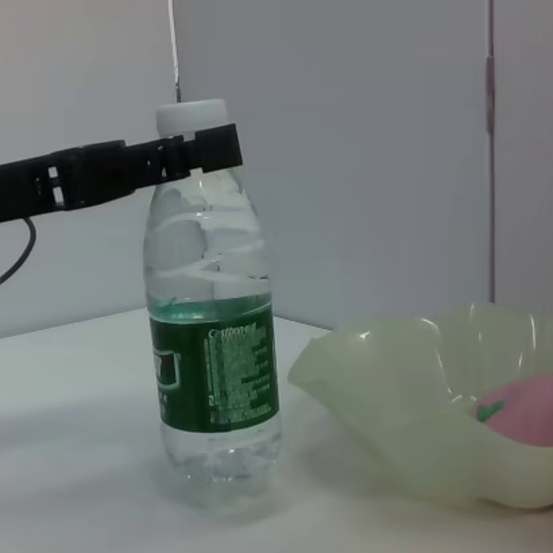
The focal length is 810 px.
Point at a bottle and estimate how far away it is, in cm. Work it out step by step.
Pixel: (205, 248)
Endpoints: (152, 337), (272, 327)
Size in pixels = √((272 - 152)² + (337 - 327)²) = 120 px
Physical size ≈ 6.0 cm
Depth = focal length × physical size / size in pixels = 810 × 6.0 / 120 = 40.5 cm
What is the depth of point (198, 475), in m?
0.43
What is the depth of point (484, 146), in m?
0.54
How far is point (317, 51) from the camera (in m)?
0.68
